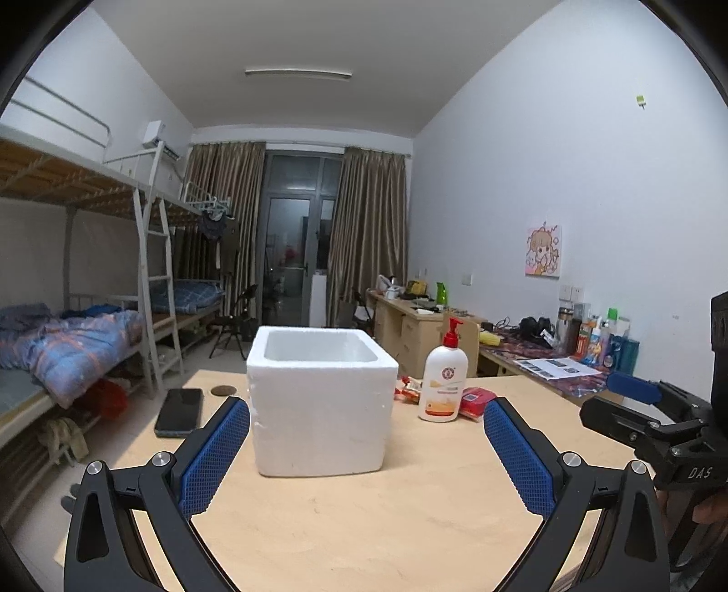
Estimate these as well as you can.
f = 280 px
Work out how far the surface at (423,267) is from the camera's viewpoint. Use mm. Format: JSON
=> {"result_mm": 3216}
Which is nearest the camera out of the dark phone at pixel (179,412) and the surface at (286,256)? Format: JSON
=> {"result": "dark phone at pixel (179,412)"}
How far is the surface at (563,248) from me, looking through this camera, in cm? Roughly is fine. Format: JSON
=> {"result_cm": 121}
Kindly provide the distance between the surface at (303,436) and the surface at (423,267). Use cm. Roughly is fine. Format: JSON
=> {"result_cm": 310}
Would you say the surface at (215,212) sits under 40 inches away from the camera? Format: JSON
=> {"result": false}
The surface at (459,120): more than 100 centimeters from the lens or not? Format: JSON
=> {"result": true}
